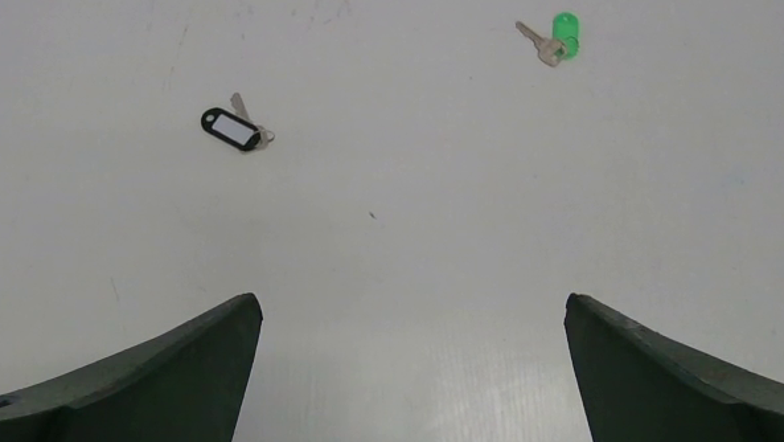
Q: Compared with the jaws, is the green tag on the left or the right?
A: Right
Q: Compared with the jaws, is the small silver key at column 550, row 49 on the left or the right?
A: Right
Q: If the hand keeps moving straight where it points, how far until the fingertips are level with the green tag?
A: 359 mm
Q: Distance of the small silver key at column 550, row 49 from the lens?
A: 451 mm
